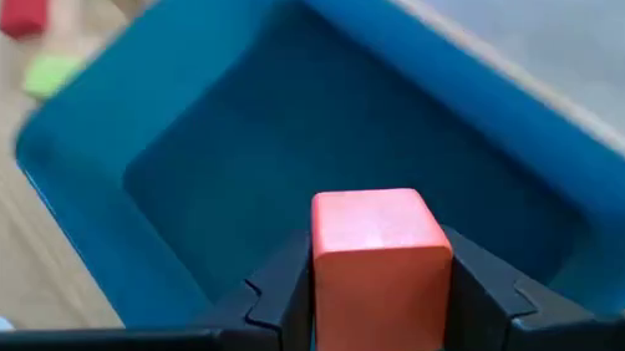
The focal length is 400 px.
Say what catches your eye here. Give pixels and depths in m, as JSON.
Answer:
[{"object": "small red-orange cube", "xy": [379, 268], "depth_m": 0.083}]

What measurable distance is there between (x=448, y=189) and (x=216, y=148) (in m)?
0.144

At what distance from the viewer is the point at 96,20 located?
12.41 inches

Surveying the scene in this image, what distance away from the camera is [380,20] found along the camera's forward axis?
0.212 m

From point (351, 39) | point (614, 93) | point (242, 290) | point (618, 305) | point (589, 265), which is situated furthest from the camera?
point (351, 39)

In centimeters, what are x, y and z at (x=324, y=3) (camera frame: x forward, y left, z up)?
(25.2, -0.8, 10.8)

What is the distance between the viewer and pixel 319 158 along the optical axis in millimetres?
242

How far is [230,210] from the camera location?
0.245 meters

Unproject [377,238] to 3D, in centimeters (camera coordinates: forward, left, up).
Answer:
(8.6, -1.4, -1.4)

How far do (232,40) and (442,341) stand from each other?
0.236 m

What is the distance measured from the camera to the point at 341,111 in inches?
9.75

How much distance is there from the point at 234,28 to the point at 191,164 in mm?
93

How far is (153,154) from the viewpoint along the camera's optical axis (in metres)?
0.268

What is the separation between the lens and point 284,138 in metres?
0.251

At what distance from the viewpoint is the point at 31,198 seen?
0.280 m

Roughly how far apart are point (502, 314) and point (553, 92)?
0.669 feet

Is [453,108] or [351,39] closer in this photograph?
[453,108]
